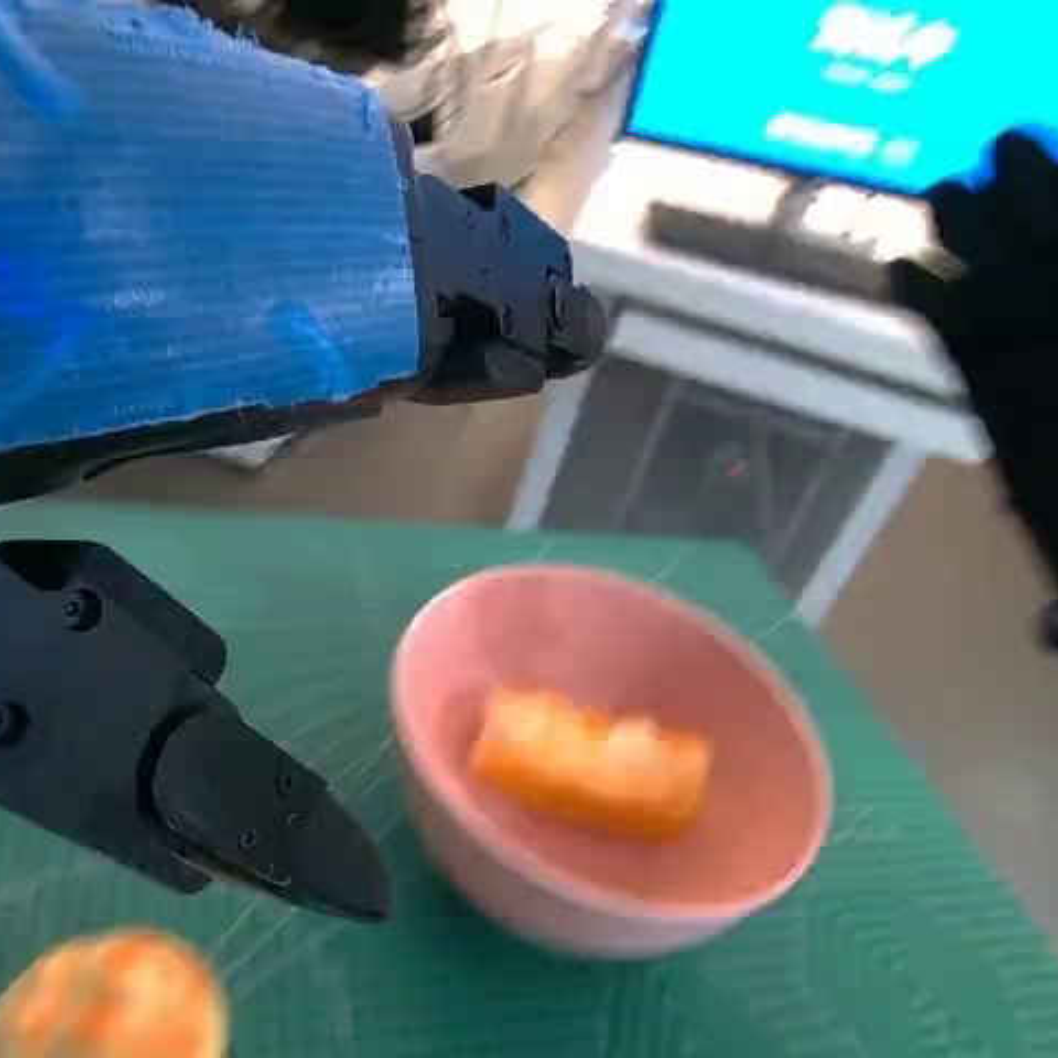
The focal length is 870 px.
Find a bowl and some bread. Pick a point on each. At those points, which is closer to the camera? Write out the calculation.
Bowl: at (596, 638), depth ≈ 46.3 cm
Bread: at (605, 772), depth ≈ 39.9 cm
Depths: 39.9 < 46.3
Answer: bread
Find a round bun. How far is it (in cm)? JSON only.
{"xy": [126, 992], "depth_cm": 27.7}
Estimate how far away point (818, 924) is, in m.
0.42
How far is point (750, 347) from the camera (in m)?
1.10
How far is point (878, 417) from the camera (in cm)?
110.6
